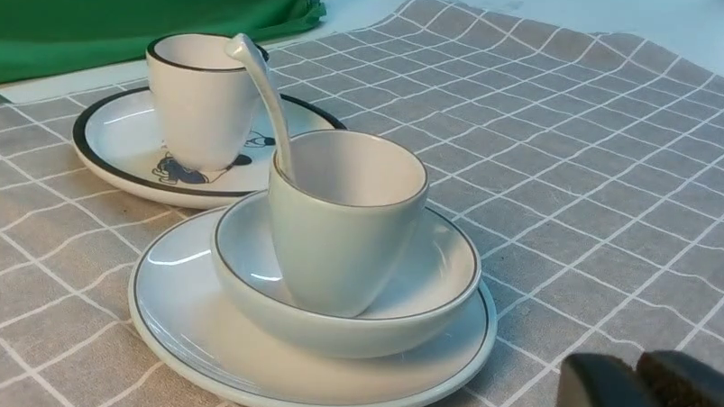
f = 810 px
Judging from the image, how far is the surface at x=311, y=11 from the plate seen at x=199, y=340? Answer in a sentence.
The direct distance between the surface at x=311, y=11 and the plate seen at x=199, y=340 works out to 58.2 centimetres.
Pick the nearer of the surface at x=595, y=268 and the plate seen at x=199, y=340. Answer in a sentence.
Of the surface at x=595, y=268 and the plate seen at x=199, y=340, nearest the camera position is the plate seen at x=199, y=340.
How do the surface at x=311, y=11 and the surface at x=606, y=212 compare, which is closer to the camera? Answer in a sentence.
Between the surface at x=311, y=11 and the surface at x=606, y=212, the lens is nearest to the surface at x=606, y=212.
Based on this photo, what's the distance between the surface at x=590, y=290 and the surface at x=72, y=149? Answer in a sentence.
The surface at x=72, y=149 lies at a distance from the surface at x=590, y=290 of about 34.8 centimetres.
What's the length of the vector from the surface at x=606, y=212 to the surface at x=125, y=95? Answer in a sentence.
Between the surface at x=606, y=212 and the surface at x=125, y=95, the distance is 35.2 centimetres.
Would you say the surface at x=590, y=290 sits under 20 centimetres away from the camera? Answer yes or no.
No
